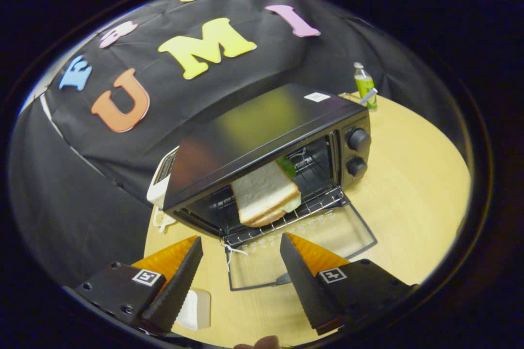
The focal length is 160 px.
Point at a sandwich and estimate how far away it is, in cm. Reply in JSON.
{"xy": [265, 197], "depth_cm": 24.0}
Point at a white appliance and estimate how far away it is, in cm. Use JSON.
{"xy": [161, 182], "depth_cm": 31.1}
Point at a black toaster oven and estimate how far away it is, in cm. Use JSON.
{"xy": [265, 140], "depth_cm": 18.6}
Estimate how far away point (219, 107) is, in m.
0.58
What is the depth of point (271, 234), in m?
0.29
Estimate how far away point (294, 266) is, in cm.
9.2
